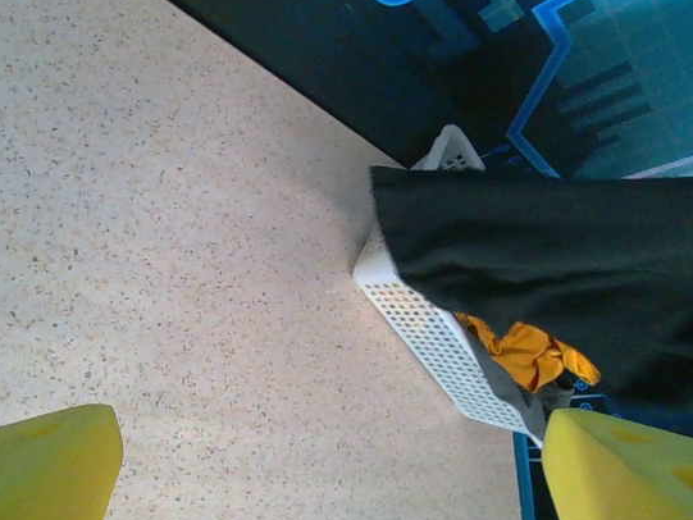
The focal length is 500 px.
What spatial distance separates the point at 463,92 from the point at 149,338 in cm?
44.1

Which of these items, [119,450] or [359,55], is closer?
[119,450]

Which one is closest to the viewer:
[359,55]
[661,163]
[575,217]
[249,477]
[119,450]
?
[119,450]

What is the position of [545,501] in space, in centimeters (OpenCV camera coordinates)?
(30.1, 36.6, 77.2)

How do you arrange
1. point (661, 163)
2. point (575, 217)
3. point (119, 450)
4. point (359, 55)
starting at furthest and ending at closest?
point (661, 163), point (359, 55), point (575, 217), point (119, 450)

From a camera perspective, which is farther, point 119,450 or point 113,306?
point 113,306

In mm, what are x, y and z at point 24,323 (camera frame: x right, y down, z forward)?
(-201, 40, 301)

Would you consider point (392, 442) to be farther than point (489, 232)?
Yes

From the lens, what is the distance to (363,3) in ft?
1.546

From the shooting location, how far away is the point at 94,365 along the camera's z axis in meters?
0.327

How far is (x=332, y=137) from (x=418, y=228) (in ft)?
0.829

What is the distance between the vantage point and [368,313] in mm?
569

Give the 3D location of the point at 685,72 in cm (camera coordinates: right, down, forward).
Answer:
(37.3, -20.7, 55.6)

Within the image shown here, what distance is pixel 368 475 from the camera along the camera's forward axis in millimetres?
504

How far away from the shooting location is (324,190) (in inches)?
22.24

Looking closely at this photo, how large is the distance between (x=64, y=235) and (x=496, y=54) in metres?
0.454

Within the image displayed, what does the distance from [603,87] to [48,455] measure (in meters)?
0.650

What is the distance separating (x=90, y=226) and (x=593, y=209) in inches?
13.76

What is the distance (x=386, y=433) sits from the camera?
0.542 m

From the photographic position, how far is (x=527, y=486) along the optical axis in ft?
2.524

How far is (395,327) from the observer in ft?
1.905

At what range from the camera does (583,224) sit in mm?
344

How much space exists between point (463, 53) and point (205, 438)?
451 millimetres
